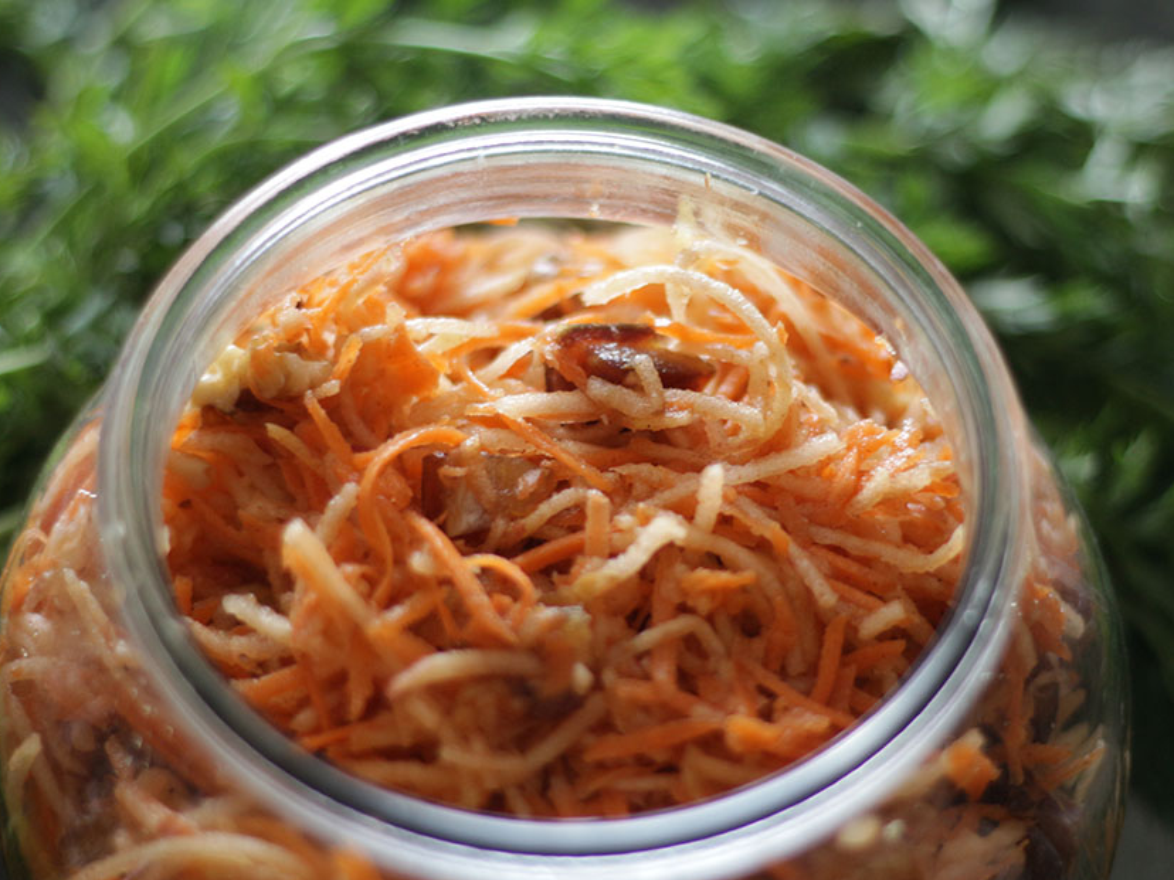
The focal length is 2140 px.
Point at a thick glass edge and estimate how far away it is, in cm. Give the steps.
Location: (580, 839)
Opposite edges: (101, 469), (1001, 628)
Size in pixels = sqrt((1001 - 101)**2 + (628 - 469)**2) = 914 px
True size ~ 9.8 cm
Depth = focal length * true size / size in pixels = 2140 * 9.8 / 914 = 22.9 cm
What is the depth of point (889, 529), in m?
0.257
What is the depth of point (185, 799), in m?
0.231
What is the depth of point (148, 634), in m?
0.228
